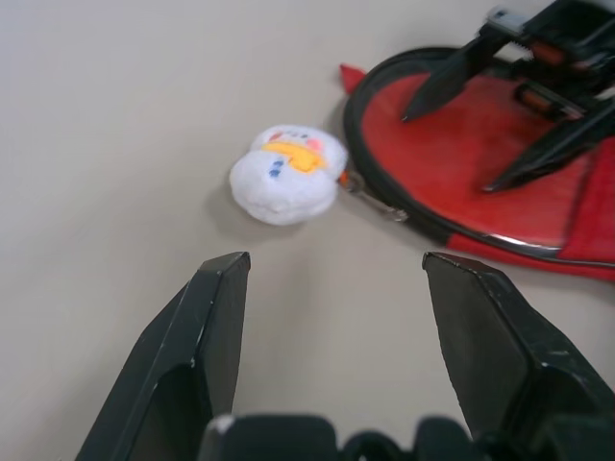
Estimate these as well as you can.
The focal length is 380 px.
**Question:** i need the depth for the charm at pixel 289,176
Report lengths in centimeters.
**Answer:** 18.6 cm.

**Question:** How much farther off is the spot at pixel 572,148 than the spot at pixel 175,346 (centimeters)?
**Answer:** 12.5 cm.

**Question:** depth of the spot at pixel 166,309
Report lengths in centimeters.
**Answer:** 6.8 cm.

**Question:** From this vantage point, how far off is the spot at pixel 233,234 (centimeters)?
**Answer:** 20.5 cm.

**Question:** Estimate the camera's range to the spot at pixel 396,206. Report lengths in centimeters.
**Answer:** 21.1 cm.

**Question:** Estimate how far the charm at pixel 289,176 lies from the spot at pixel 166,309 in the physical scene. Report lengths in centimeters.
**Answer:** 12.6 cm.

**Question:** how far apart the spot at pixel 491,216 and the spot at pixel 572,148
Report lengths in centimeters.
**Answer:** 5.0 cm.

